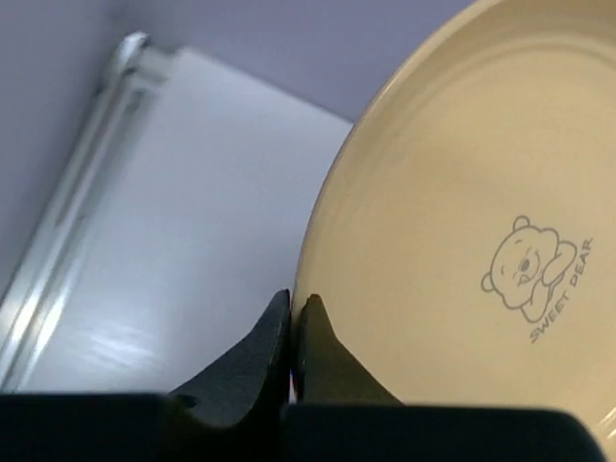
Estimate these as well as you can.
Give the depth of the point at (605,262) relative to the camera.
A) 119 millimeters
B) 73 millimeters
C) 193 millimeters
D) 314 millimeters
C)
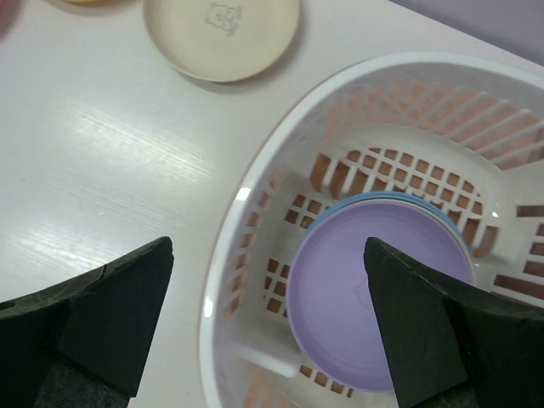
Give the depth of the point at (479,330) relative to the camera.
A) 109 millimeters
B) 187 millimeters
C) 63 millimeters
C)
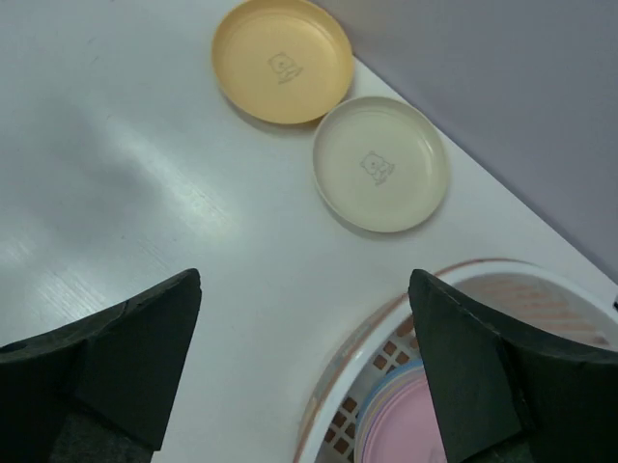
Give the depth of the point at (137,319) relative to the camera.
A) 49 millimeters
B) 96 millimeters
B)
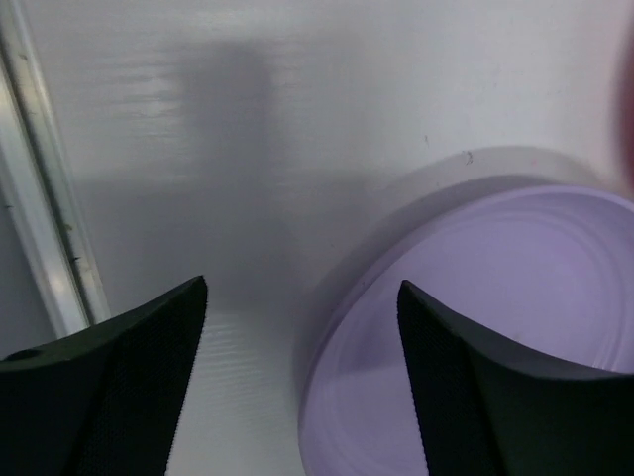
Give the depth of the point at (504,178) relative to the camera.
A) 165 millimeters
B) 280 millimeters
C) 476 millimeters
A)
